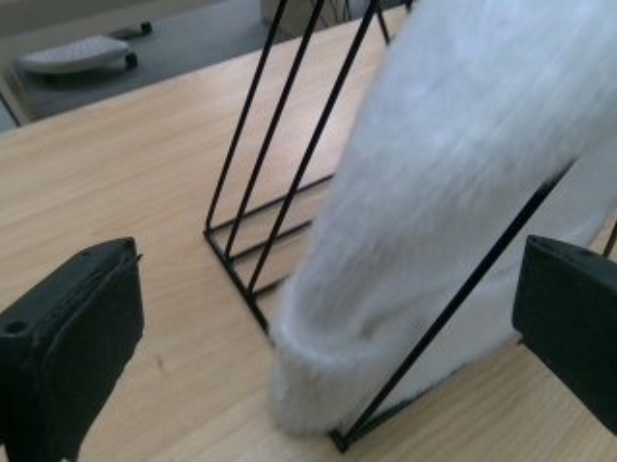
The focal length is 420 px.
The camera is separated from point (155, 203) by 31cm.
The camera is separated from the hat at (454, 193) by 10cm.
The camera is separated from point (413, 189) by 11cm.
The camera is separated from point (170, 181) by 32cm.
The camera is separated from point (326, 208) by 13cm.
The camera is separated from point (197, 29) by 195cm.
